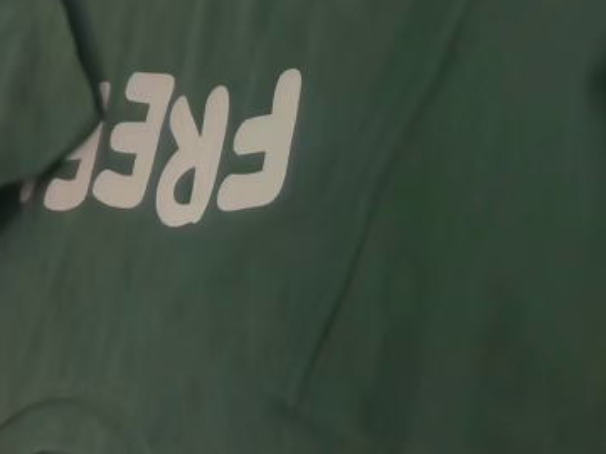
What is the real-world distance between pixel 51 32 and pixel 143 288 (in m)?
0.152

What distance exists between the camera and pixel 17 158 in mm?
450

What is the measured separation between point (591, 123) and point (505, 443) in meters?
0.076

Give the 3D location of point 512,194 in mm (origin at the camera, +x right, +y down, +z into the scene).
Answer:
(51, -8, 247)

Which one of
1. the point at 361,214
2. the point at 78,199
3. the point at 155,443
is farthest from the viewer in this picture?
the point at 78,199

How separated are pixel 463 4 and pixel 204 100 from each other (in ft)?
0.389

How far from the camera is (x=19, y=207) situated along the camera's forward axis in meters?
0.455

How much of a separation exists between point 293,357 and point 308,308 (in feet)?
0.049

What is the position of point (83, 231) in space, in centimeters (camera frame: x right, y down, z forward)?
(-8.5, 0.2, 40.8)

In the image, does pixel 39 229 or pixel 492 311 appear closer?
pixel 492 311

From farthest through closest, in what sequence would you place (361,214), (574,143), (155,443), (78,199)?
1. (78,199)
2. (155,443)
3. (361,214)
4. (574,143)

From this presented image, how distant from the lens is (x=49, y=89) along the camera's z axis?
0.449 metres

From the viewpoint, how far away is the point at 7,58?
1.594 feet

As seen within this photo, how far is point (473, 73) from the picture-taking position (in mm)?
273

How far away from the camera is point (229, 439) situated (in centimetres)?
30.9

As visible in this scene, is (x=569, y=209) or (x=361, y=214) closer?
(x=569, y=209)

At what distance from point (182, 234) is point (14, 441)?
114mm

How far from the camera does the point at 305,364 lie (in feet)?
0.962

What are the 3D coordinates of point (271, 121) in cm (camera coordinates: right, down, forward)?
(-1.0, -3.4, 33.6)

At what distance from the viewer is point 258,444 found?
0.299 metres

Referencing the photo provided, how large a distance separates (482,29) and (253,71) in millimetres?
100

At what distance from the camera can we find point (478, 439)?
0.240 m
